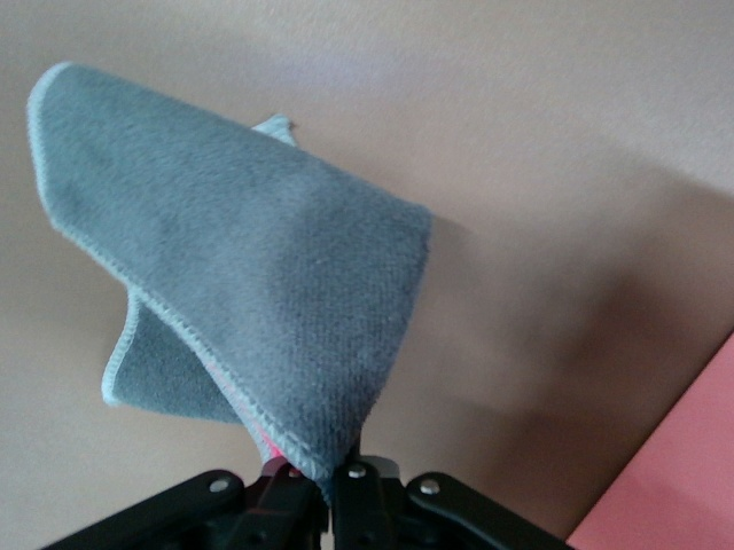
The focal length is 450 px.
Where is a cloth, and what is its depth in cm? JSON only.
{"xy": [231, 298], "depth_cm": 13.7}
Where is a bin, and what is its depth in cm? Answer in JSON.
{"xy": [677, 482], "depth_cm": 17.3}
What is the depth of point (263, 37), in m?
0.155
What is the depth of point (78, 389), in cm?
21.5
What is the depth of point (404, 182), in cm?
16.8
